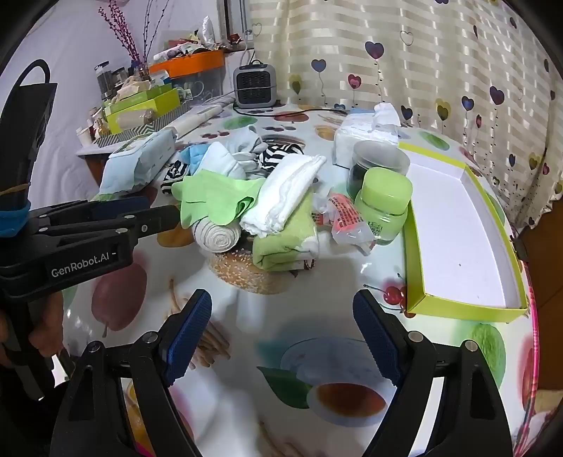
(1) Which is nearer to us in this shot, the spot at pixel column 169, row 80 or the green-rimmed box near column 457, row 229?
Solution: The green-rimmed box near column 457, row 229.
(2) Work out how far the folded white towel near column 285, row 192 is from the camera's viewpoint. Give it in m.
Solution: About 0.176m from the camera.
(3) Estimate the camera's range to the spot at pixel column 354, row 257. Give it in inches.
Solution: Looks like 7.7in.
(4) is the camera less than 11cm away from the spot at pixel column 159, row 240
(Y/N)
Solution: N
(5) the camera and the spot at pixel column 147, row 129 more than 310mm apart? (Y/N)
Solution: Y
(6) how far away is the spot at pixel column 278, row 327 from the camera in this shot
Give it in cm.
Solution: Its depth is about 15.6cm.
